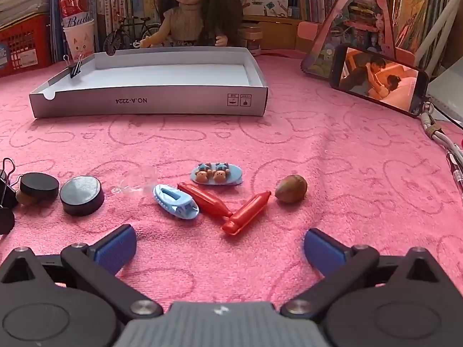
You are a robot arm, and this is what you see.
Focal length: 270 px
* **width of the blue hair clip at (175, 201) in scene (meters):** 0.016
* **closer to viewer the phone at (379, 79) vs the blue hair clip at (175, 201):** blue hair clip
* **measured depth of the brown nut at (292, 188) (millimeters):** 179
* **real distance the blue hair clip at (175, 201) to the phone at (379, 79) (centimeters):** 38.2
